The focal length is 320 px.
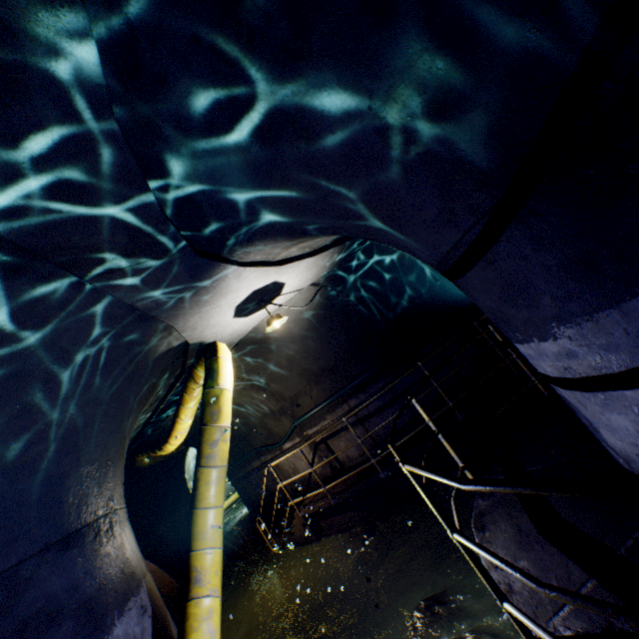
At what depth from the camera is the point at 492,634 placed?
9.80ft

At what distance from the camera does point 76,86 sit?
151 centimetres

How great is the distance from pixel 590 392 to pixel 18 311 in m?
4.24

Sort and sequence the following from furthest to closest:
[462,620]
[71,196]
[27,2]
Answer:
[462,620] → [71,196] → [27,2]

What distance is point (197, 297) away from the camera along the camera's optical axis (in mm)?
3965

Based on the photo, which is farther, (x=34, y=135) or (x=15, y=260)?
(x=15, y=260)

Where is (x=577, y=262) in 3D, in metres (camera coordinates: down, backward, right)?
(-0.34, -1.89, 1.53)

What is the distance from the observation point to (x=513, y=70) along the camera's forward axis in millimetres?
1604

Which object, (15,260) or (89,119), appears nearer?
(89,119)

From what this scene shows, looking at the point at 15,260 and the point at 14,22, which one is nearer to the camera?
the point at 14,22

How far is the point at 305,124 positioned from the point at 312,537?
822 centimetres

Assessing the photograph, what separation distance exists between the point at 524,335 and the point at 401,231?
1.30m

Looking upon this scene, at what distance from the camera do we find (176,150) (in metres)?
2.13

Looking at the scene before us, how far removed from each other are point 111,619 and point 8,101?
4.19 m

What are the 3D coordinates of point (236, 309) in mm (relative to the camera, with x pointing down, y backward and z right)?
(-167, -5082, -1326)

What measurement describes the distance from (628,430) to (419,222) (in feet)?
6.77

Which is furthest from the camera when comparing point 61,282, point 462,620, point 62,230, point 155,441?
point 155,441

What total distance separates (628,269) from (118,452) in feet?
18.2

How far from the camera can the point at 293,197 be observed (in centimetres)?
271

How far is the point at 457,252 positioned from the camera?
8.12 ft

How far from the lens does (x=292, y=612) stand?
19.2ft

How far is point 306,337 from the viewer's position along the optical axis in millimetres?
7496

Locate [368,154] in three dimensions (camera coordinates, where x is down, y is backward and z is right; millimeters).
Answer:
(-1104, -2135, 330)
